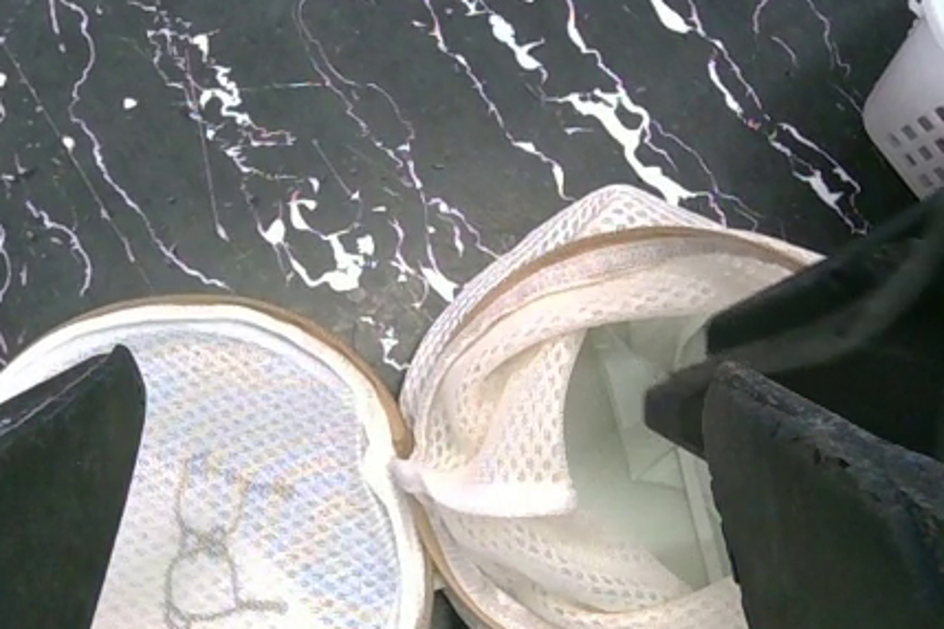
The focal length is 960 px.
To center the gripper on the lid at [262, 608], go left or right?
Left.

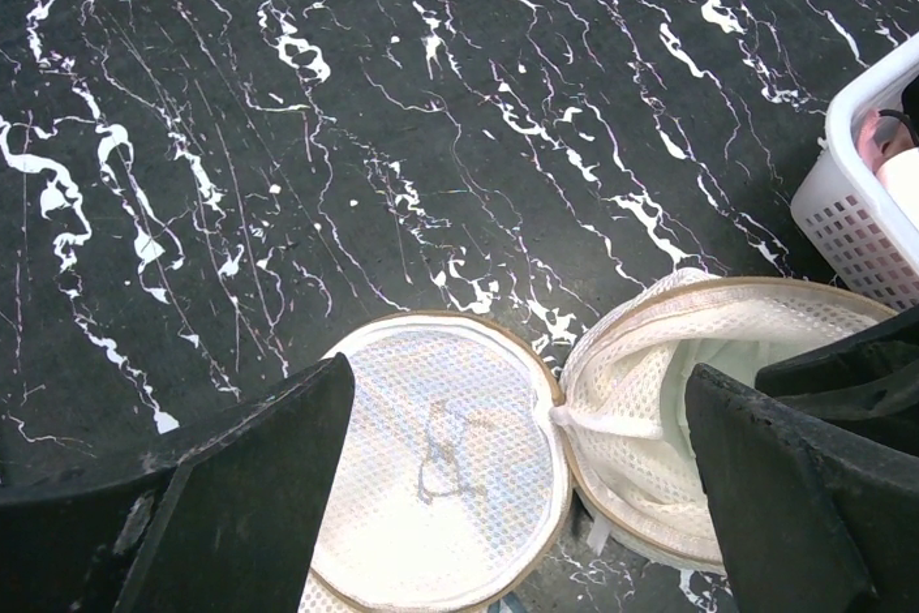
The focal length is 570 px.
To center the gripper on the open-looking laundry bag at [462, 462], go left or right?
Left.

